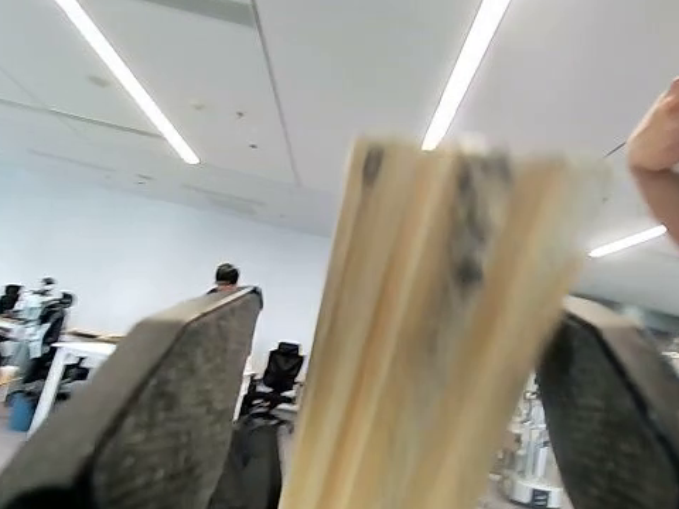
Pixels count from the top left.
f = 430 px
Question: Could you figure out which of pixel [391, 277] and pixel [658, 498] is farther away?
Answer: Pixel [391, 277] lies farther out.

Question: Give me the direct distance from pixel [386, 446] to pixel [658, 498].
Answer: I'd say 47 mm.

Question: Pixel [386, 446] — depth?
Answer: Estimated at 84 mm.

